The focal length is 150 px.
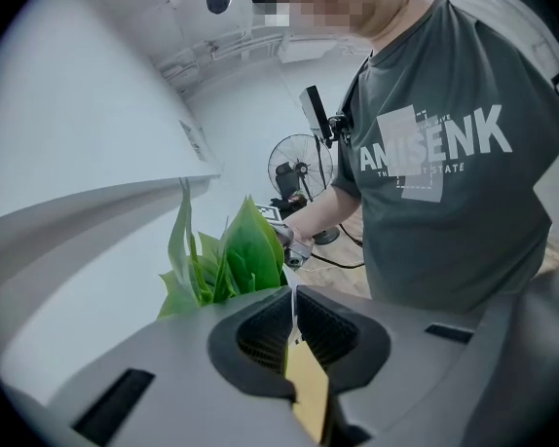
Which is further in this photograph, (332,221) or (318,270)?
(318,270)

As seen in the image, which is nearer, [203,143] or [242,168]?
[203,143]

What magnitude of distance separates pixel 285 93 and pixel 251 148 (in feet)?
3.92

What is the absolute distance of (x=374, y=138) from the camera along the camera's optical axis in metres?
0.16

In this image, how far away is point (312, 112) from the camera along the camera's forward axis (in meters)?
0.22

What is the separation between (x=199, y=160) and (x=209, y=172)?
217mm

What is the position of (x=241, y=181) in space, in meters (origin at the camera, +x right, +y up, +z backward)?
(-0.677, 0.725, -2.466)

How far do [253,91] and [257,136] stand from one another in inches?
33.91

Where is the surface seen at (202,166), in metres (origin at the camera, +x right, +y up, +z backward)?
(-0.894, 0.646, -1.516)

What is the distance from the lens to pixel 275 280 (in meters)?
0.11

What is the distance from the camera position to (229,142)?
2.23 m

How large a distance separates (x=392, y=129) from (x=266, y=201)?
255.6cm

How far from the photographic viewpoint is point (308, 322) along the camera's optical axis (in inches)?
3.53

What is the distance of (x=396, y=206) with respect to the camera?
0.16 metres

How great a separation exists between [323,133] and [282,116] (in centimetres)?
260.0

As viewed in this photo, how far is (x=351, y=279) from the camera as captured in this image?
131.0 centimetres

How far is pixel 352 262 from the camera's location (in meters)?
1.48

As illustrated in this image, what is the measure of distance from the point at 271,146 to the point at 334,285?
2.31 metres

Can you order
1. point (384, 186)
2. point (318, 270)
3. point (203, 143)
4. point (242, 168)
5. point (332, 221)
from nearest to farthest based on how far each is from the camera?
1. point (384, 186)
2. point (332, 221)
3. point (318, 270)
4. point (203, 143)
5. point (242, 168)

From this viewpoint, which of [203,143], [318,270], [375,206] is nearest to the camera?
[375,206]

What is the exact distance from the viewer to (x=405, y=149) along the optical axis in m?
0.12

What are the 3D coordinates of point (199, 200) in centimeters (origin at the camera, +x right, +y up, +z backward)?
(-83.8, 23.6, -142.5)

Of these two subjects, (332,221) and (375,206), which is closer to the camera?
(375,206)
